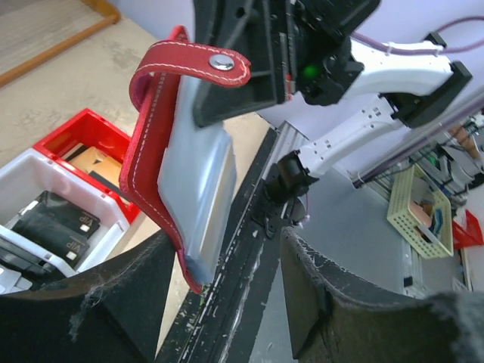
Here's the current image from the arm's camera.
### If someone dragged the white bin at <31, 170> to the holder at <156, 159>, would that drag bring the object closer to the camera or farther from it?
Closer.

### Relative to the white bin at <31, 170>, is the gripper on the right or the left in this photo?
Right.

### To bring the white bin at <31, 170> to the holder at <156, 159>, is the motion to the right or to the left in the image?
Right.

